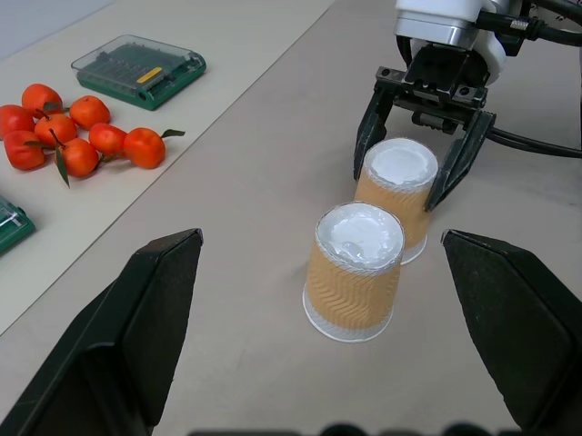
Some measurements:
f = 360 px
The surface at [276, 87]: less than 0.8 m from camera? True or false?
True.
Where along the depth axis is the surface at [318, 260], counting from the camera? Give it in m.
0.227 m.
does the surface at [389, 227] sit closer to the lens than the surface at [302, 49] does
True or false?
True.
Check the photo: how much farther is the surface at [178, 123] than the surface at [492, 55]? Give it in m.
0.189 m.
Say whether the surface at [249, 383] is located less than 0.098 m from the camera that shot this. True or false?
False.
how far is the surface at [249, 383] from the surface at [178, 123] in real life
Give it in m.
0.320 m.
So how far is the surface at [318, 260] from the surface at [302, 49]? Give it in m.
0.428 m.
